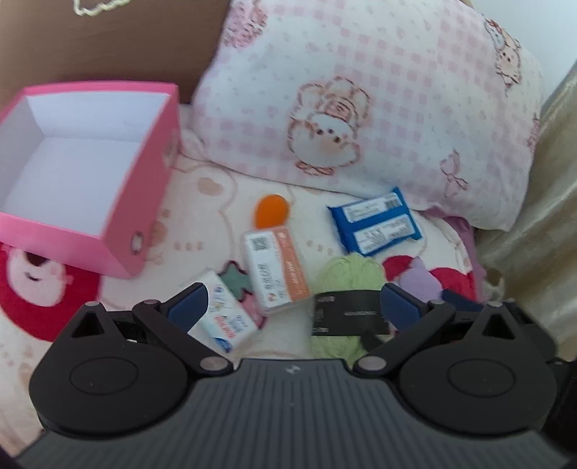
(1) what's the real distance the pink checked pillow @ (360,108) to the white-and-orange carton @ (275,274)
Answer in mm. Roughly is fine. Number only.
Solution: 236
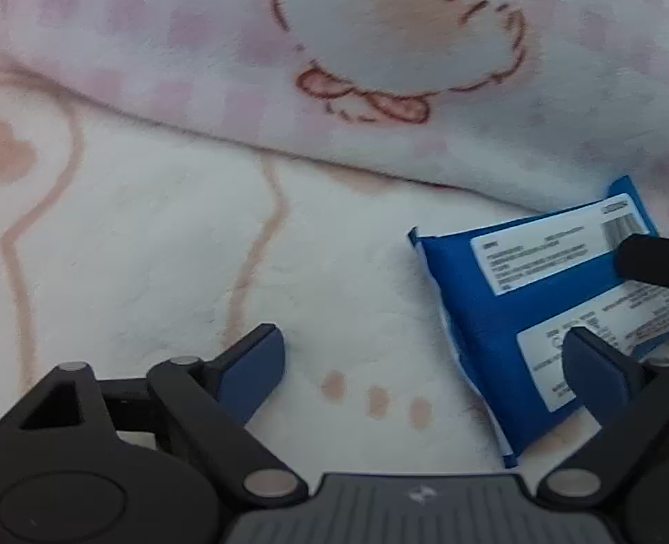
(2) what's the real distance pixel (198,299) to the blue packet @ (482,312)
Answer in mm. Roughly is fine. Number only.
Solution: 91
